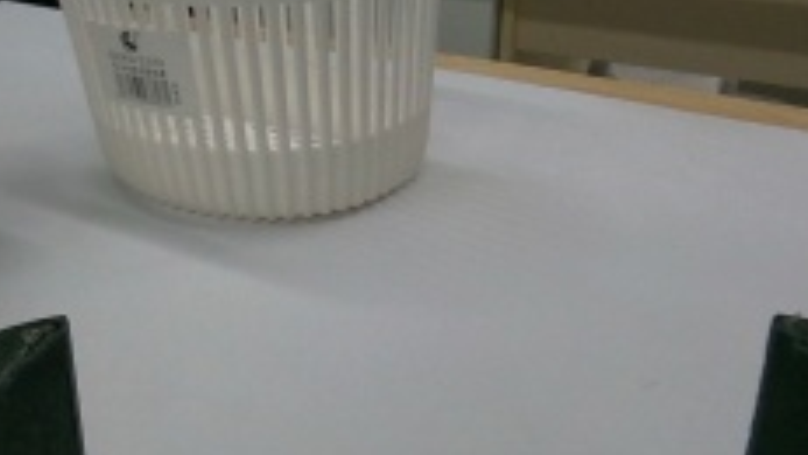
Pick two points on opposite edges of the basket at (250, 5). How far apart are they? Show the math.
Actual size ≈ 13.6 cm
Opposite edges: (75, 50), (431, 50)
Size in pixels = 431 − 75 = 356 px
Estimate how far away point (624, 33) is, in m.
1.38
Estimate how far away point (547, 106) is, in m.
0.39
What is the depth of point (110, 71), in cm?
28.1
